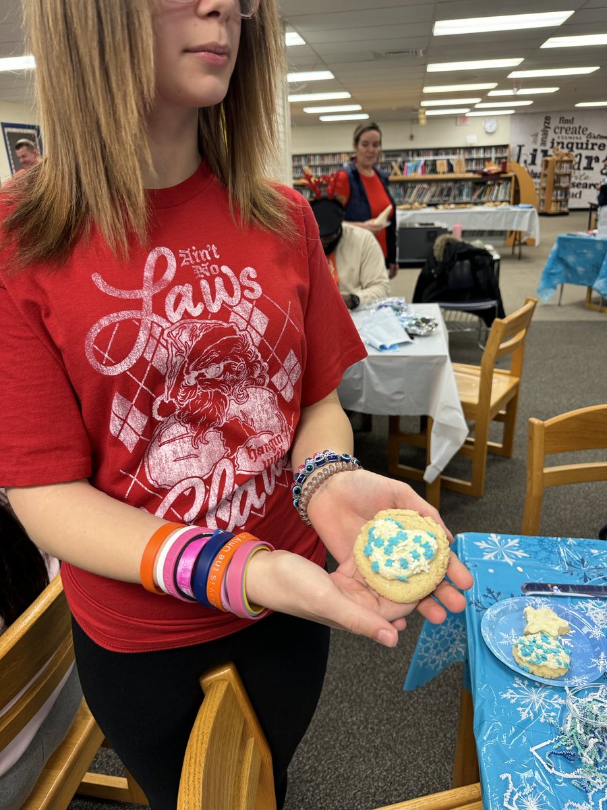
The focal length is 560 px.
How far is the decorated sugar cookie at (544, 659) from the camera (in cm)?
79.9
